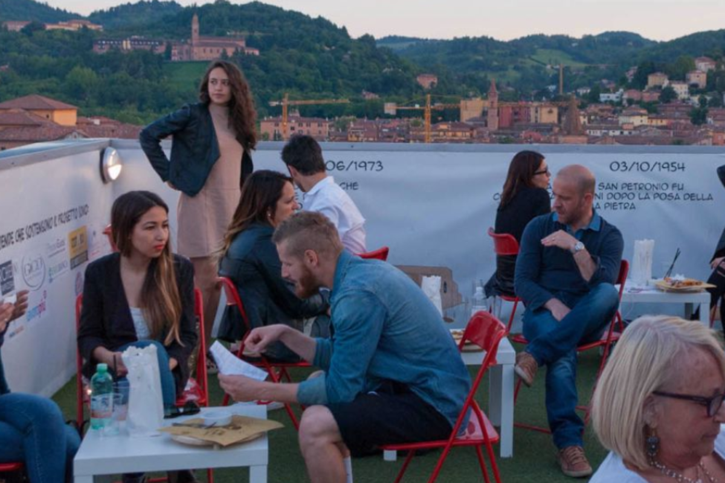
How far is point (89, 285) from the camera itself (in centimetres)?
439

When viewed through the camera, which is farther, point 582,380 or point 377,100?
point 377,100

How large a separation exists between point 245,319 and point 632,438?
10.1 ft

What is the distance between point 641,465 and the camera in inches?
87.3

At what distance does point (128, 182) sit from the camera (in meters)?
7.72

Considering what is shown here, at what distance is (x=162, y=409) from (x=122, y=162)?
14.9ft

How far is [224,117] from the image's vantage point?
261 inches

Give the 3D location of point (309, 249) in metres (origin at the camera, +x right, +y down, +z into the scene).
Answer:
(-0.19, 0.03, 3.55)

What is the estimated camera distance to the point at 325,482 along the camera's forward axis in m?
3.52

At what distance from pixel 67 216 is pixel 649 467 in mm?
4958

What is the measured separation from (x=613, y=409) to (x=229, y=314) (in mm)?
3161

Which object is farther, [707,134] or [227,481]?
[707,134]

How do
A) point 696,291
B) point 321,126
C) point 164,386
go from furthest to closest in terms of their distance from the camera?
point 321,126, point 696,291, point 164,386

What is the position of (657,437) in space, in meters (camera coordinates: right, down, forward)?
(0.65, 0.43, 2.21)

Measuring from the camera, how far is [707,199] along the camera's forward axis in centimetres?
795

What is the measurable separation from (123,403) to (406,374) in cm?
100

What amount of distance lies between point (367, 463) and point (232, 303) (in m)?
1.03

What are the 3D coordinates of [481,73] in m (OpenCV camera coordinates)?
(2.48, -3.49, 20.94)

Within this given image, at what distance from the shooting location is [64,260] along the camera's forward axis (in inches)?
252

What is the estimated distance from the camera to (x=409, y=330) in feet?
11.7

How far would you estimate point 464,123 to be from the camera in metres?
12.3

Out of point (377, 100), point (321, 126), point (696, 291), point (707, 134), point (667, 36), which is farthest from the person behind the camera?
point (667, 36)

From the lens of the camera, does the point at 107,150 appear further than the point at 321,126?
No
